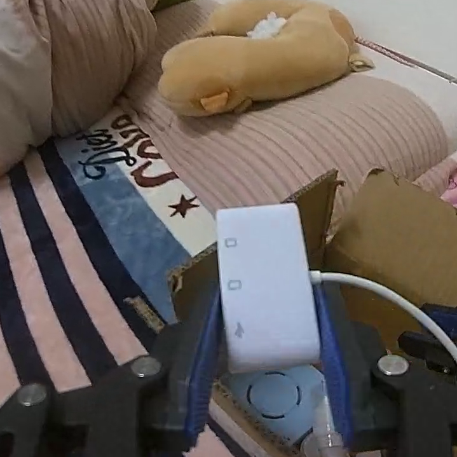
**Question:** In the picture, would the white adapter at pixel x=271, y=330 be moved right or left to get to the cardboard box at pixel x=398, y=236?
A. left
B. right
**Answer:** B

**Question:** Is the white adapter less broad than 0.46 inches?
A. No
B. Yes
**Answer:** A

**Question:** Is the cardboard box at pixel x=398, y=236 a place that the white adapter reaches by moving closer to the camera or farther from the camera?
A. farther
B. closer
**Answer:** A

